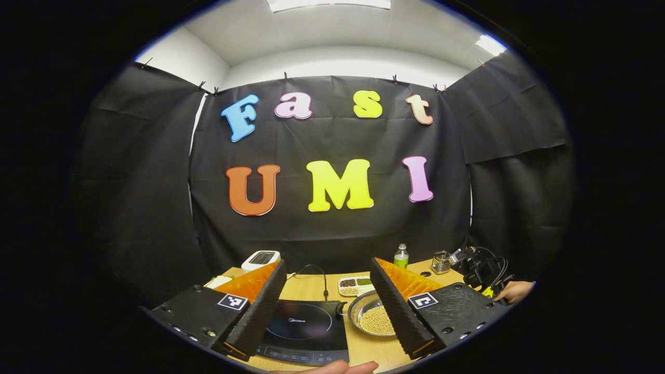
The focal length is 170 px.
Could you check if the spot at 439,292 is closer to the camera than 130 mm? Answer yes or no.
Yes.
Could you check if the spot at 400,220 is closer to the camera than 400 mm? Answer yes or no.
No.
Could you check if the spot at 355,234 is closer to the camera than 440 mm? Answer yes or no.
No.
